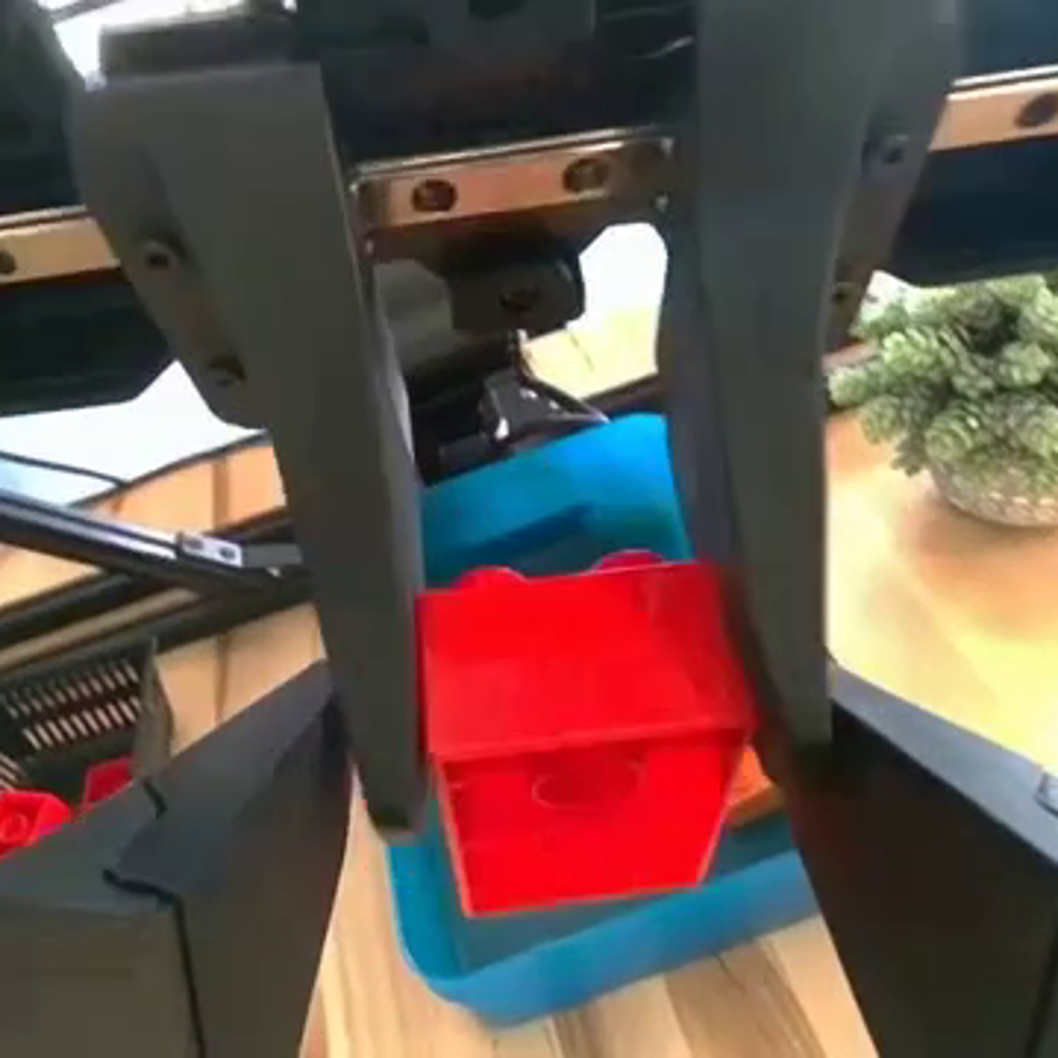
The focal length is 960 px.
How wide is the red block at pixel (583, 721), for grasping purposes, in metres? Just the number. 0.03
